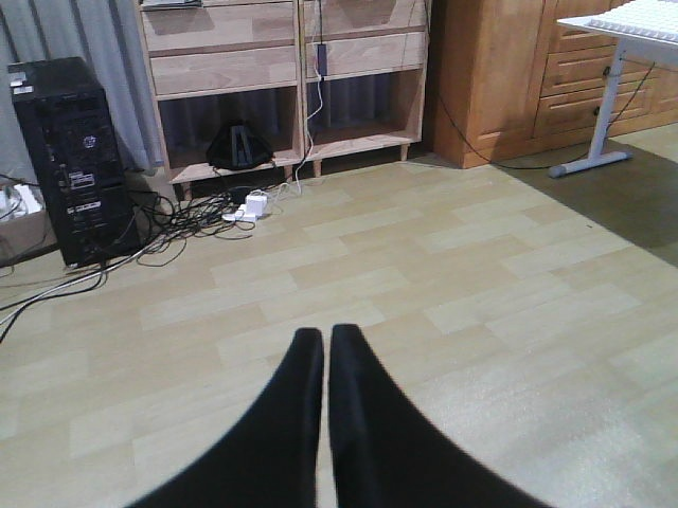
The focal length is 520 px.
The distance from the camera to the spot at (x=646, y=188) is 2.21 meters.
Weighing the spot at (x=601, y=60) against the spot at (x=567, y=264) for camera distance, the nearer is the spot at (x=567, y=264).
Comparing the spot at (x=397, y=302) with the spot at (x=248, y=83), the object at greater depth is the spot at (x=248, y=83).
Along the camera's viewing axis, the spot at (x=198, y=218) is 2.06 meters out.
